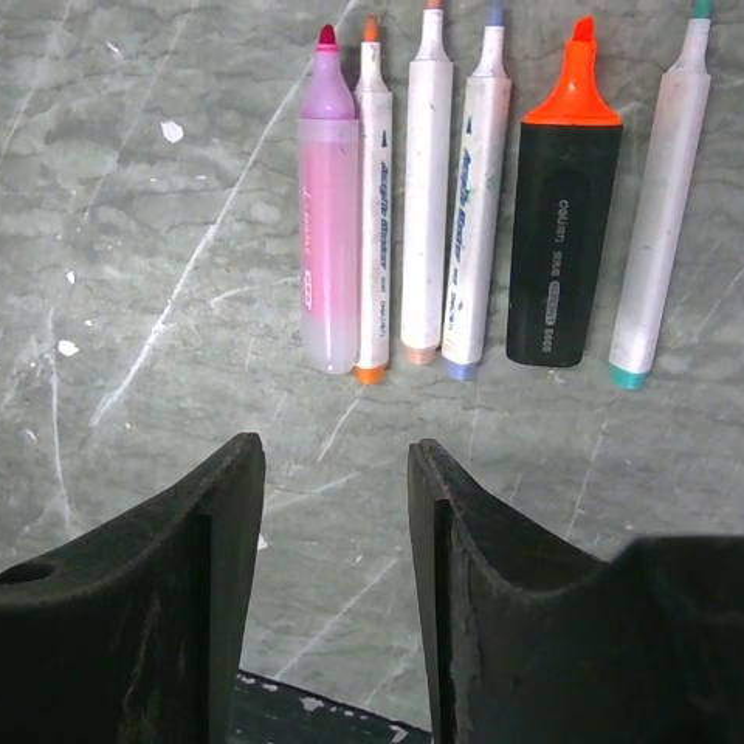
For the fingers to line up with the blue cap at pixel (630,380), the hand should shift 0.090 m to the right.
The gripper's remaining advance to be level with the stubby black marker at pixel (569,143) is 0.084 m.
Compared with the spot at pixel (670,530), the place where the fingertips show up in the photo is higher.
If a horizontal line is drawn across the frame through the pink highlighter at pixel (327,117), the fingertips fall below it.
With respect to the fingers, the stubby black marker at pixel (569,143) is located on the right.
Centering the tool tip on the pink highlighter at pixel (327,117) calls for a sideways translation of 0.004 m to the left.
